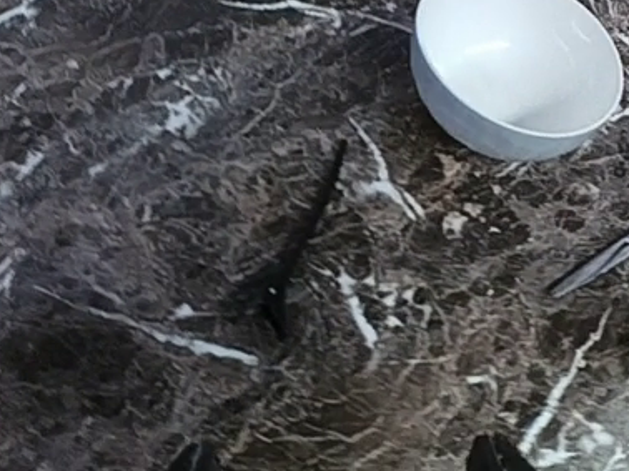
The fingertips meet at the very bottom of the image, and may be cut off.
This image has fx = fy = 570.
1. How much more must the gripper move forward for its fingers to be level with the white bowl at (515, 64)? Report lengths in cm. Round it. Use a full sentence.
For the fingertips to be even with the white bowl at (515, 64), the arm must advance 26 cm.
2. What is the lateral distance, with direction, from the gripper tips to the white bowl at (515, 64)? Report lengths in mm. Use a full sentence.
In the left-right direction, the white bowl at (515, 64) is displaced from the claw by 103 mm to the right.
